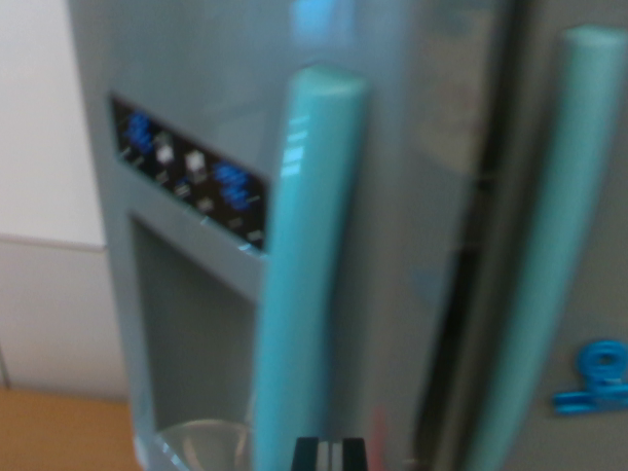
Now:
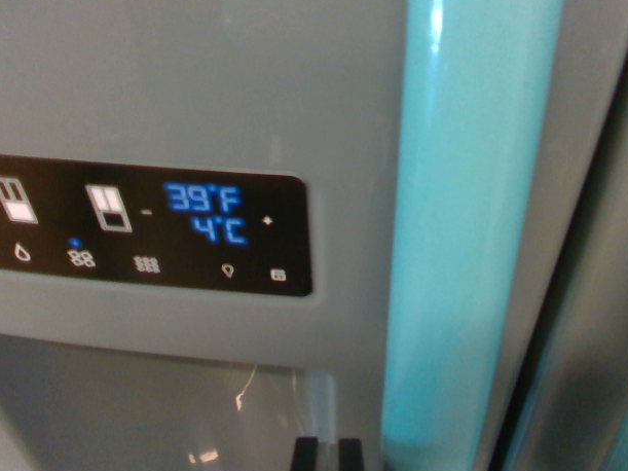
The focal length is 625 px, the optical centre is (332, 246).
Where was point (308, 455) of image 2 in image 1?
on the gripper
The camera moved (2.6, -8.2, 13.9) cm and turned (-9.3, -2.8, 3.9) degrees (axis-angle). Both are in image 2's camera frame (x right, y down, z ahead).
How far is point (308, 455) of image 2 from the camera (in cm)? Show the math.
Match in image 1: it moves with the camera, so can't triangulate
Depth by eye ≈ 13.3 cm
